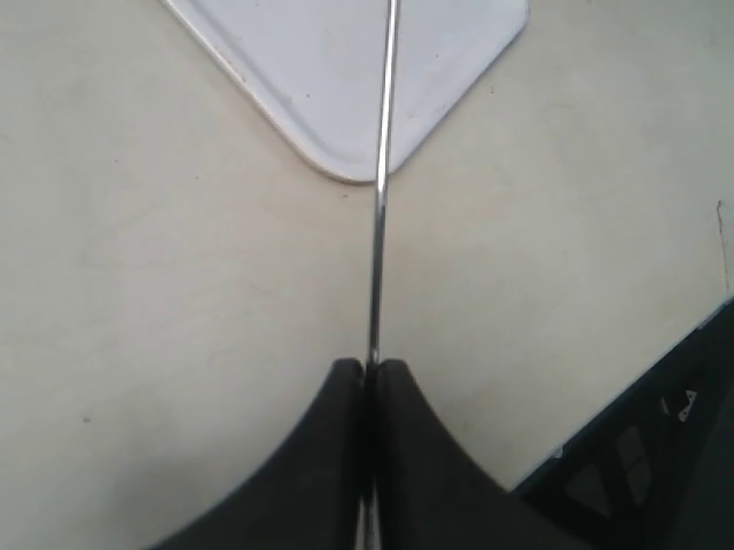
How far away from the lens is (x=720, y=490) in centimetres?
37.2

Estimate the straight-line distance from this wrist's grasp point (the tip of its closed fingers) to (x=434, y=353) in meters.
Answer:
0.113

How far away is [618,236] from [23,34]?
0.981 ft

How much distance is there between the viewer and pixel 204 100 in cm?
19.8

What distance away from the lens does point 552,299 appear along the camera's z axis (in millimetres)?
280

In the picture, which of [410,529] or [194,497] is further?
[194,497]

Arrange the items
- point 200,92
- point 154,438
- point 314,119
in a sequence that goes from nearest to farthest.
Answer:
point 154,438 < point 200,92 < point 314,119

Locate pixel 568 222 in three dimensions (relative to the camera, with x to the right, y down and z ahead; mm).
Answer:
(109, -14, 303)

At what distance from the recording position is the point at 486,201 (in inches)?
10.64

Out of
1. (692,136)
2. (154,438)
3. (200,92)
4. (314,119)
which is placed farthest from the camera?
(692,136)

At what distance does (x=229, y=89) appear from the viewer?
204mm

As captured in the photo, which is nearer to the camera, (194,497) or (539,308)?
(194,497)

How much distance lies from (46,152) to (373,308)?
0.392 ft

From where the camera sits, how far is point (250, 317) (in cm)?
18.8

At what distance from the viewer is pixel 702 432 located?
1.257 ft

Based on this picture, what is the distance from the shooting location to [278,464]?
0.252 ft

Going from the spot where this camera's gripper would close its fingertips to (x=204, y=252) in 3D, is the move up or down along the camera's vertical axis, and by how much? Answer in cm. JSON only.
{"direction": "up", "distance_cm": 3.1}

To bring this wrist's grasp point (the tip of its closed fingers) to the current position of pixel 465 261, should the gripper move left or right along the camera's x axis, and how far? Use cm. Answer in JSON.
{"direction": "right", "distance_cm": 4.3}

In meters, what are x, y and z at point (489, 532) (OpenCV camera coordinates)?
(0.013, 0.031, 0.062)

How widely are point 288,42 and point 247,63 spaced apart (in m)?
0.023

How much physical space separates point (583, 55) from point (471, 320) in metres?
0.207

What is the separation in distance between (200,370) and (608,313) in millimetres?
222

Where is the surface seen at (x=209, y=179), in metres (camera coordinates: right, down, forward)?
(-0.053, -0.024, 0.192)

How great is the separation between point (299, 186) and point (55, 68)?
8.5cm

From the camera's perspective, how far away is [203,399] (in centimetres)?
17.3

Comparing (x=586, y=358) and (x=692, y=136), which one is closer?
(x=586, y=358)

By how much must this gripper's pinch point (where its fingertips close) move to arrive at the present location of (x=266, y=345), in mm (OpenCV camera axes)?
(-34, 0, 69)
